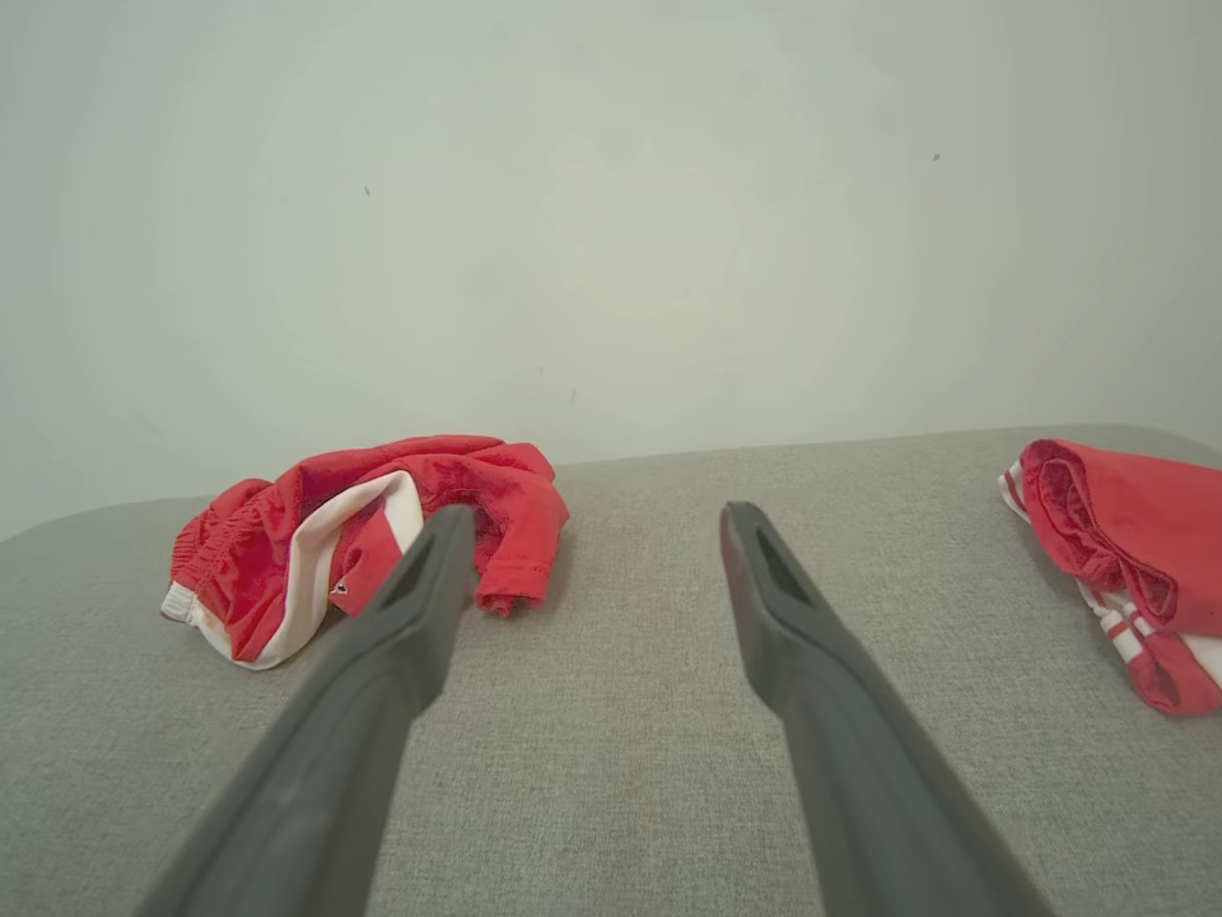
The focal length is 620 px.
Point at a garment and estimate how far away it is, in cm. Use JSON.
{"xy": [292, 549], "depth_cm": 30.0}
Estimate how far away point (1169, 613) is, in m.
0.229
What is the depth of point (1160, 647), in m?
0.227
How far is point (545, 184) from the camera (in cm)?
61.2
